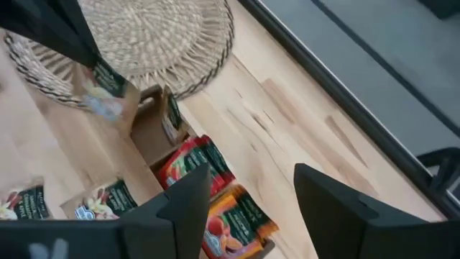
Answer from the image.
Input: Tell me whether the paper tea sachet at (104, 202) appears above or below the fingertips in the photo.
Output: below
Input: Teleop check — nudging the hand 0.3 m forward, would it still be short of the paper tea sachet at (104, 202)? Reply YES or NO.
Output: NO
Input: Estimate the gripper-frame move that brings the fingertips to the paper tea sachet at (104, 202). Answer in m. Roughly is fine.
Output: 0.17 m left, 0.13 m down and 0.15 m forward
